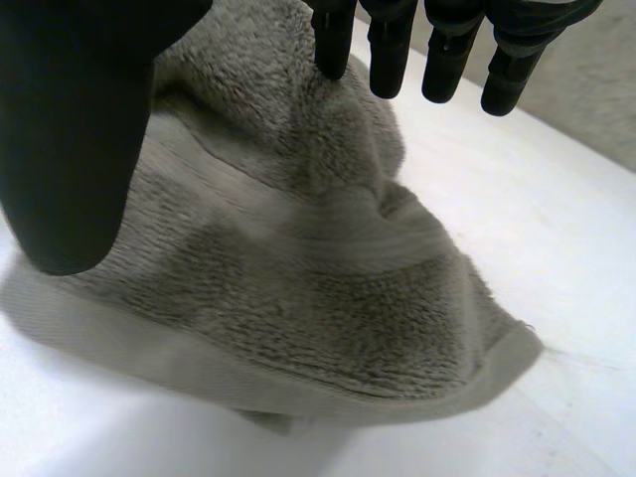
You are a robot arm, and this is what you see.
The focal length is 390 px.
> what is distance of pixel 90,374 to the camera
I'd estimate 13.8 cm.
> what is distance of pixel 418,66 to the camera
I'd estimate 65.2 cm.
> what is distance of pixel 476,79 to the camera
I'd estimate 66.6 cm.
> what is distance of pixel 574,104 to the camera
I'd estimate 58.6 cm.
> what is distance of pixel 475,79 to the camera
I'd estimate 66.7 cm.
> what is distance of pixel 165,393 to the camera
I'd estimate 14.6 cm.
